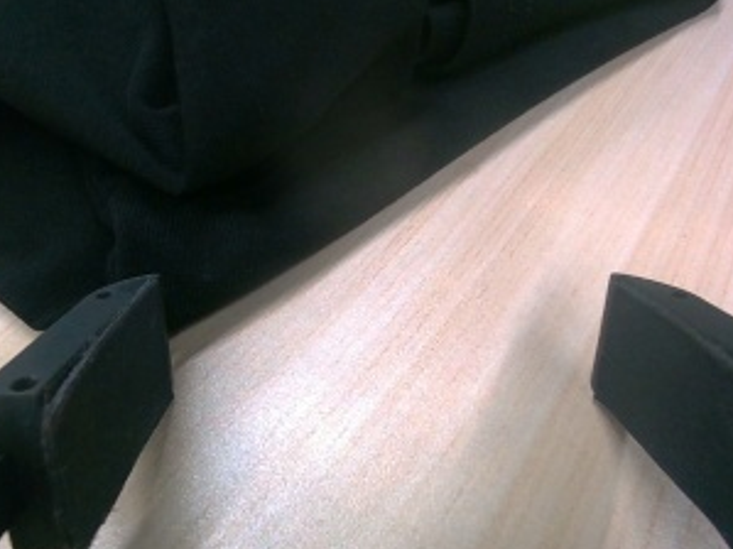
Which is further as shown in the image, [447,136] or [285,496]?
[447,136]

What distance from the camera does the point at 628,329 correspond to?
0.274ft

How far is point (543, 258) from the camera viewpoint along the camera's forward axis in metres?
0.12

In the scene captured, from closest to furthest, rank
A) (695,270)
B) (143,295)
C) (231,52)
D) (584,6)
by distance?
(143,295) < (231,52) < (695,270) < (584,6)

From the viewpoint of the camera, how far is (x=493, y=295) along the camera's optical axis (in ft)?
0.38

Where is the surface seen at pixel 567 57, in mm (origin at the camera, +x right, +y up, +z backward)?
(58, 63, -158)

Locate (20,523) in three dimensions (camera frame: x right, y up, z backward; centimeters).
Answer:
(-4.1, -2.9, -6.0)

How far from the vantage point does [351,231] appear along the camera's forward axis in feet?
0.41

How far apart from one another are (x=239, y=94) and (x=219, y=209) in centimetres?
2.6

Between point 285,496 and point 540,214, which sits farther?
point 540,214

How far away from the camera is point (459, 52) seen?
139 mm

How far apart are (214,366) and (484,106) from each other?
0.10 meters

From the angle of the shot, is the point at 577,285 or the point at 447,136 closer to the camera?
the point at 577,285

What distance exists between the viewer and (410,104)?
14.2 cm

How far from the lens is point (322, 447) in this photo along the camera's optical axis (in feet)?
0.31

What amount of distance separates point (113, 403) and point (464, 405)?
2.44 inches

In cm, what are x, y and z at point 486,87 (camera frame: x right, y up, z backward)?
(3.3, 5.2, -14.8)

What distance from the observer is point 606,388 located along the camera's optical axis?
0.10m

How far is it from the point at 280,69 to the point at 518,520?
95mm

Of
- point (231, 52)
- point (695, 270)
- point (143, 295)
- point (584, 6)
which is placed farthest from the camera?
point (584, 6)

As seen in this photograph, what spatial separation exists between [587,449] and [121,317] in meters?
0.08

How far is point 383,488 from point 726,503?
0.159ft

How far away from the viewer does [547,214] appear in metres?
0.13
